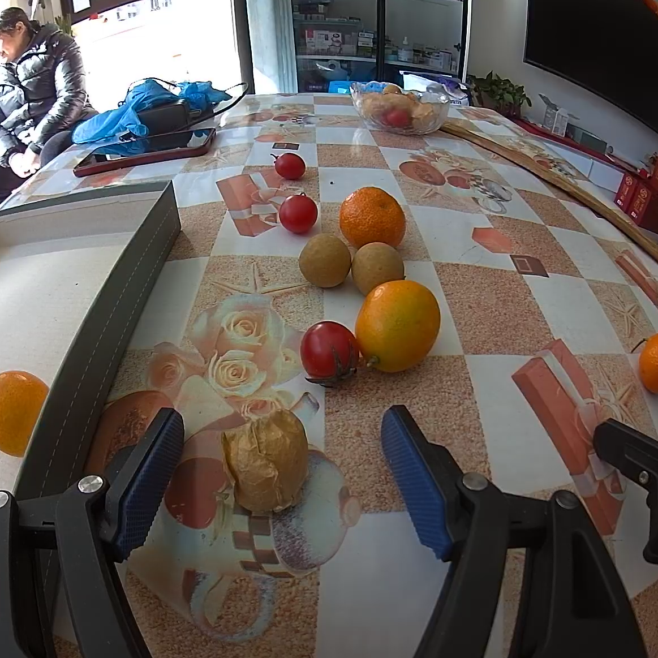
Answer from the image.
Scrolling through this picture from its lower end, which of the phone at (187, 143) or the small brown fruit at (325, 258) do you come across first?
the small brown fruit
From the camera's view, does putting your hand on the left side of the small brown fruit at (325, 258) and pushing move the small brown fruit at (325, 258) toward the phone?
no
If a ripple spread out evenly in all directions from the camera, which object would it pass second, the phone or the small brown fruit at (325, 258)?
the phone
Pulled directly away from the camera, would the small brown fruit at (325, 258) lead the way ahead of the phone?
no
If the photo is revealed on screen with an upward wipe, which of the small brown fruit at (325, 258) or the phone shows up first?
the small brown fruit
